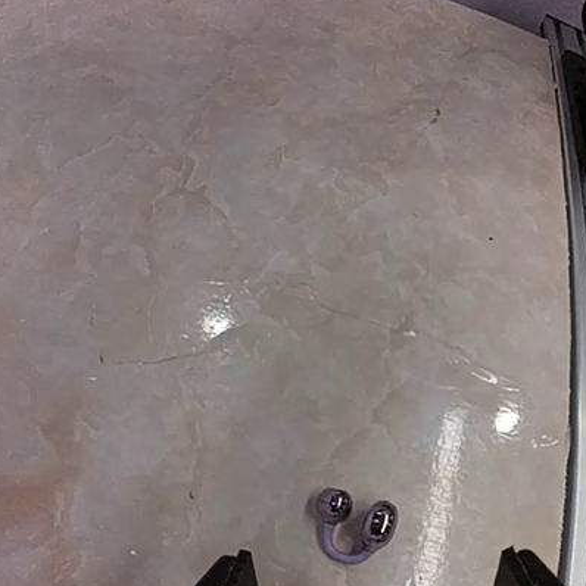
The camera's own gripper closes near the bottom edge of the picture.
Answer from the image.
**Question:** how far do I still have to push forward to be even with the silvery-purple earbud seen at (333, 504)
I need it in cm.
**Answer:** 6.5

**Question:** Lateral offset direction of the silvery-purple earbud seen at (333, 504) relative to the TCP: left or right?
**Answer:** left

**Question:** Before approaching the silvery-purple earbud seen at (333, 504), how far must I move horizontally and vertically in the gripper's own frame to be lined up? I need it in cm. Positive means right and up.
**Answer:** [-1.4, -4.7]

